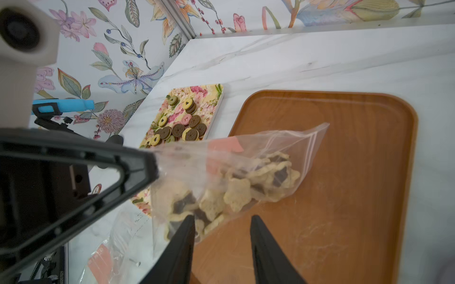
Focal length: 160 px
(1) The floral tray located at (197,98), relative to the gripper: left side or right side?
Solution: Left
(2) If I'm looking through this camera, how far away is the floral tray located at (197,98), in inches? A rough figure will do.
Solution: Around 16 inches
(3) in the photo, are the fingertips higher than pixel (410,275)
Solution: Yes
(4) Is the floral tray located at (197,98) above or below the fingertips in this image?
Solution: Above
